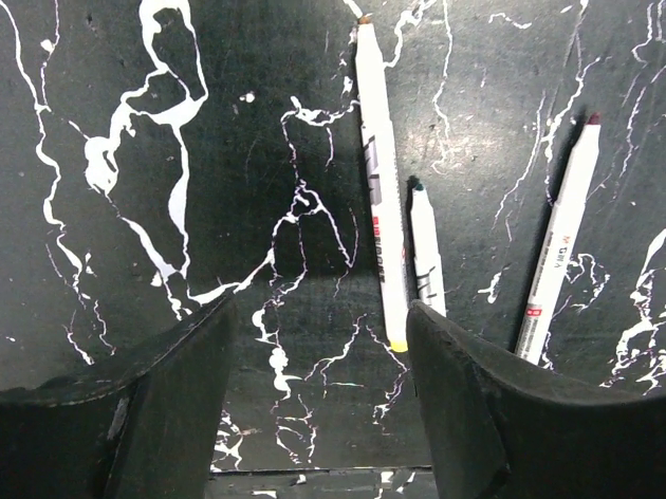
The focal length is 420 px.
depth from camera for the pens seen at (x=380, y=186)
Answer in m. Estimated at 0.141 m.
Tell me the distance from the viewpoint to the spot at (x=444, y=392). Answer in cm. The spot at (x=444, y=392) sits about 9.8 cm away.
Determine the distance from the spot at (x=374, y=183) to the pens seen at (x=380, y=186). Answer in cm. roughly 0.2 cm
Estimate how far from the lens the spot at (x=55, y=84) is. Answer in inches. Looks like 5.0 in.
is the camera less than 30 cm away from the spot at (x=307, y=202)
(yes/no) yes
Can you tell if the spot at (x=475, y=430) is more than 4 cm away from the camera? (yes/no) yes
